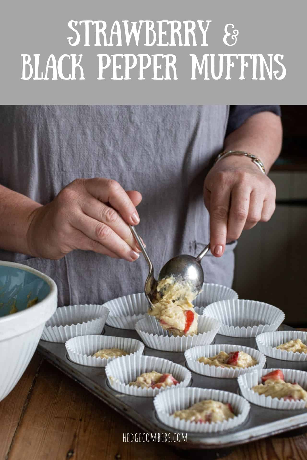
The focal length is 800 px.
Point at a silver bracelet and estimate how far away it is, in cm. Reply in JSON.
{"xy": [241, 153], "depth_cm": 84.2}
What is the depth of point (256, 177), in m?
0.784
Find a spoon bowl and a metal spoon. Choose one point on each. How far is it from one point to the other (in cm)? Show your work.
Spoon bowl: at (186, 269), depth: about 76.8 cm
Metal spoon: at (151, 277), depth: about 77.5 cm
Gap across the image: about 3.4 cm
Depth gap = 77.5 - 76.8 = 0.7 cm
Straight-line distance = sqrt(gap across the image^2 + depth gap^2) = sqrt(3.4^2 + 0.7^2) = 3.5 cm
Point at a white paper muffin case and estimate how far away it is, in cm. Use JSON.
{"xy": [191, 399], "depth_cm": 63.4}
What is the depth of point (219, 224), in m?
0.770
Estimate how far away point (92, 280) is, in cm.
84.6
